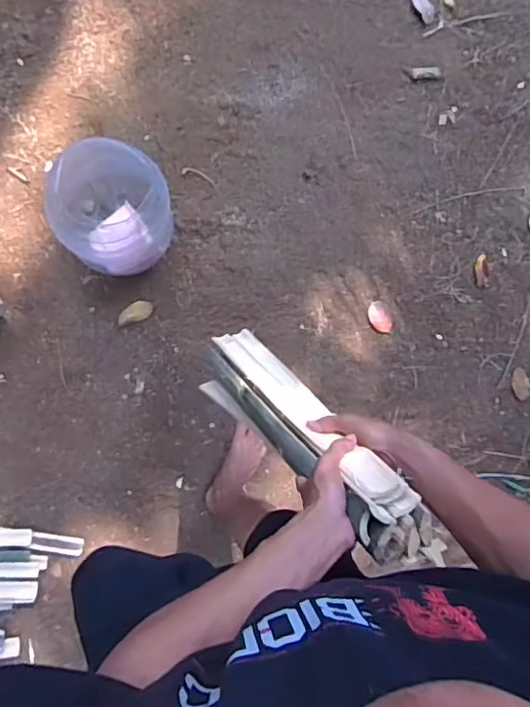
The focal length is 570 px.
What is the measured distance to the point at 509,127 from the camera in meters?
1.509

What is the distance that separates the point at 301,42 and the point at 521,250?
0.791 metres

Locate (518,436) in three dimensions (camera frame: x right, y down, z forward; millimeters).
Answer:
(677, 222, 1508)

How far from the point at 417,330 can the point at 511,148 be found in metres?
0.555

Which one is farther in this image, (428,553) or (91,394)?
(91,394)

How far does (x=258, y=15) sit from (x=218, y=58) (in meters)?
0.152

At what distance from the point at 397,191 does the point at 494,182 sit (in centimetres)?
27.4

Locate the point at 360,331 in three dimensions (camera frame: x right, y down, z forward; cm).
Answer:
(24.8, -5.7, 146.0)

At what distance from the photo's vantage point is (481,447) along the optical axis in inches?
58.95

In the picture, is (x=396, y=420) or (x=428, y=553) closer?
(x=428, y=553)

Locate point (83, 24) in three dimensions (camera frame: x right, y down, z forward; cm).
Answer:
(-45.5, -82.3, 141.4)

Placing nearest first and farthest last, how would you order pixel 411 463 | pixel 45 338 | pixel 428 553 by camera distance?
pixel 428 553 < pixel 411 463 < pixel 45 338

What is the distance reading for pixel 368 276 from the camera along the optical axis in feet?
4.803

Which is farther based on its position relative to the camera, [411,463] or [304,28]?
[304,28]

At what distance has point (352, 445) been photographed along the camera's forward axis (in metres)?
0.637

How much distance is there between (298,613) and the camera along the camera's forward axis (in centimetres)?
33.7

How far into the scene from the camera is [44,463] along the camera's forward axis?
140.4 centimetres

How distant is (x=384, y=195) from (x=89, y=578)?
1.131 m

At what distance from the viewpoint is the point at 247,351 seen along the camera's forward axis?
1096 mm

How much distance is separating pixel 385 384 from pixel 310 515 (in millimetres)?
944

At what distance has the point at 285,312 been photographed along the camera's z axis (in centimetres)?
143.5

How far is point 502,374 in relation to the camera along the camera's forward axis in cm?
148.3

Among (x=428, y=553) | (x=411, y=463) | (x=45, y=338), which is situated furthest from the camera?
(x=45, y=338)
